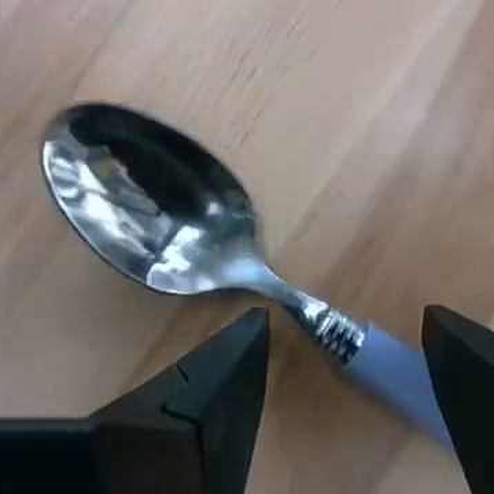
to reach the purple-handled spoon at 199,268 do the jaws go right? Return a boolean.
false
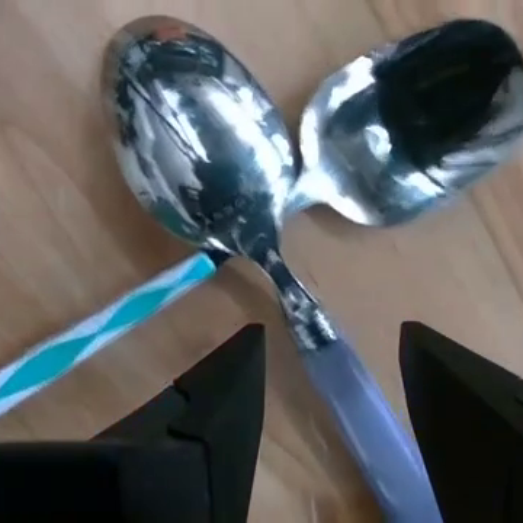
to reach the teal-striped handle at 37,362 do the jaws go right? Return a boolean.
false
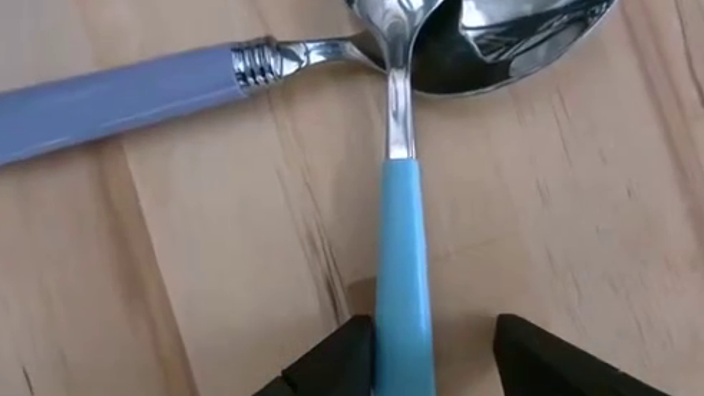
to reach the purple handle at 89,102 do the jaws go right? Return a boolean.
false
